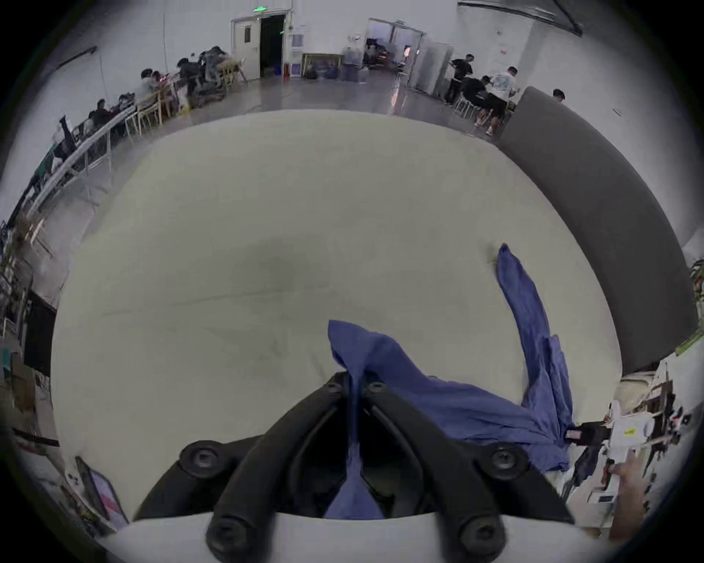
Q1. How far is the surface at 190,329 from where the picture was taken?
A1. 24.8 cm

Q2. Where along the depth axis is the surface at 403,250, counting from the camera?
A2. 37.1 cm

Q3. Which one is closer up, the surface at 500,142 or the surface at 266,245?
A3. the surface at 266,245

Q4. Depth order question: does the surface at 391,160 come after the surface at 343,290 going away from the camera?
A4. yes

